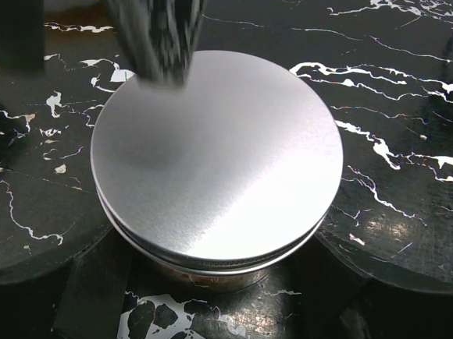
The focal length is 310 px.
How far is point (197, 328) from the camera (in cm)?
13.4
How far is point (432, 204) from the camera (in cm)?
16.5
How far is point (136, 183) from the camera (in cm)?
9.0
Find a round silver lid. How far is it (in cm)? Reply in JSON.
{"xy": [218, 169], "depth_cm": 9.4}
